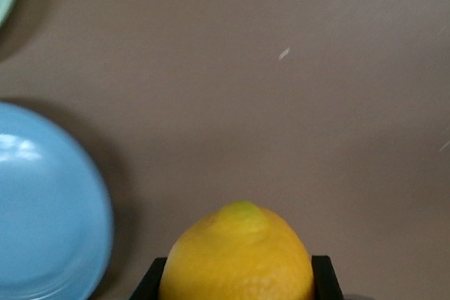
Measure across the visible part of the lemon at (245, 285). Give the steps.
Physical span ≈ 5.2 cm
Edges: (160, 285), (312, 285)
Span in the image = 312 - 160 = 152 px
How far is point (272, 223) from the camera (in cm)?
13.6
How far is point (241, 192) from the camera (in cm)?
32.6
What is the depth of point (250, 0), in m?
0.302
